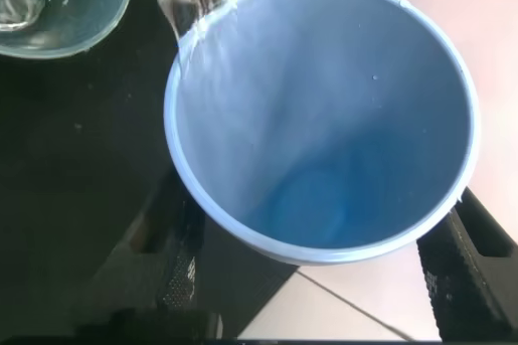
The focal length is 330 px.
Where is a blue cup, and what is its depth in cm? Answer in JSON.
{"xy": [326, 134], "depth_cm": 13.4}
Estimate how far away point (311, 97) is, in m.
0.124
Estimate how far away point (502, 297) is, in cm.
6.7
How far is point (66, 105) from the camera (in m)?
0.210
